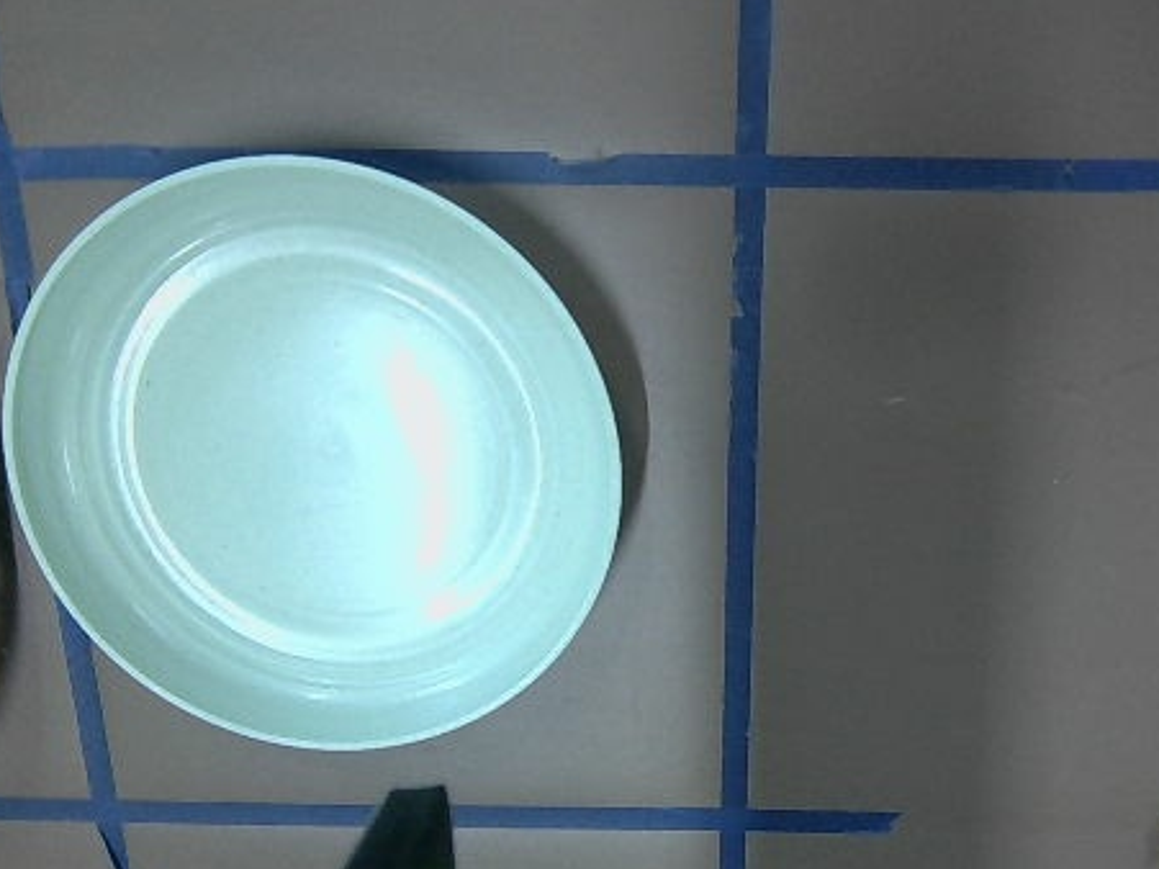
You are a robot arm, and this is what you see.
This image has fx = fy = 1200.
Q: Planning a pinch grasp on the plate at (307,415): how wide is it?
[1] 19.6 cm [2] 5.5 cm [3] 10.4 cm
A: 1
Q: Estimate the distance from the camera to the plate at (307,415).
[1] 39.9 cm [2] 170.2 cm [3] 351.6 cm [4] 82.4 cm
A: 1
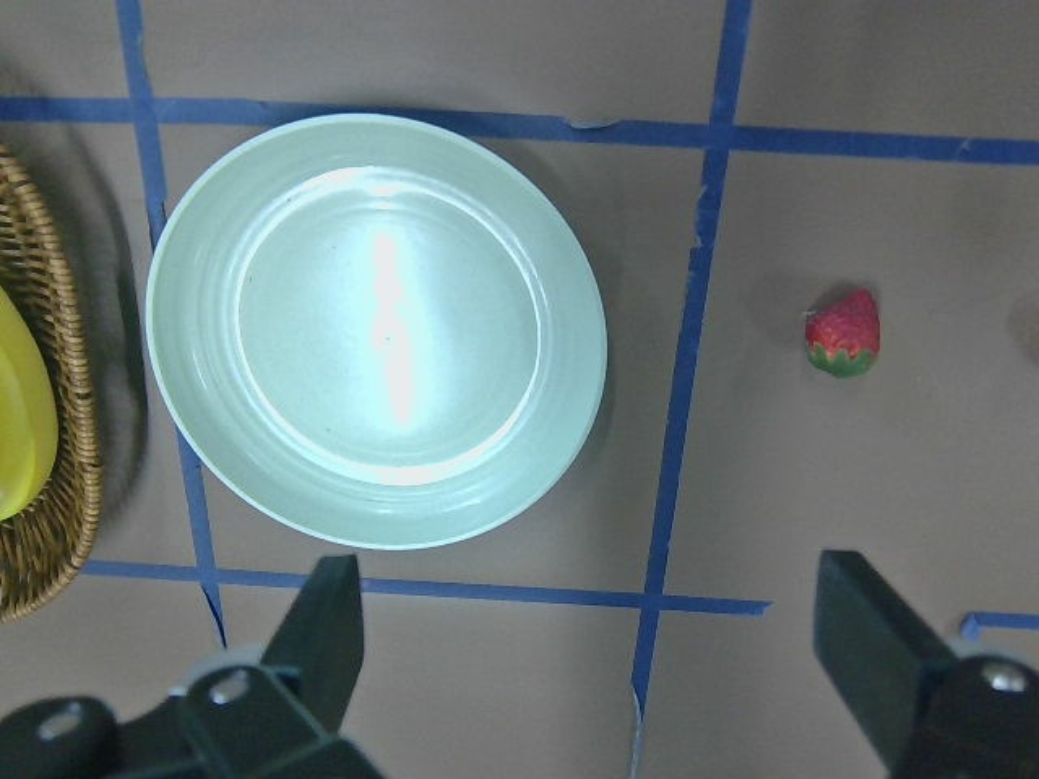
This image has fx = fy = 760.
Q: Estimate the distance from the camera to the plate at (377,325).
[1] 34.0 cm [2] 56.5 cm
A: 1
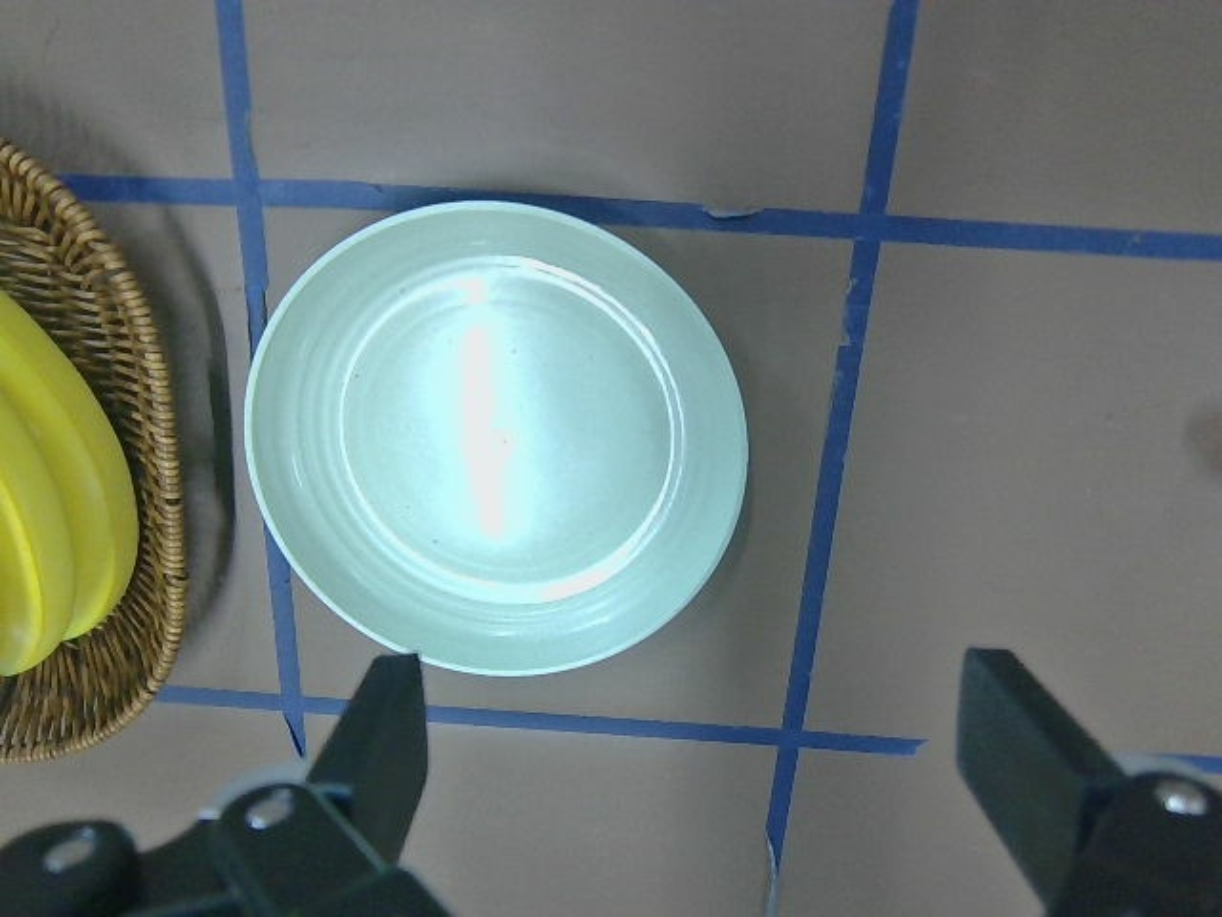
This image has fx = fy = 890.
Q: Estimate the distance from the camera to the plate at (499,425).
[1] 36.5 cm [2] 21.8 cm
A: 1
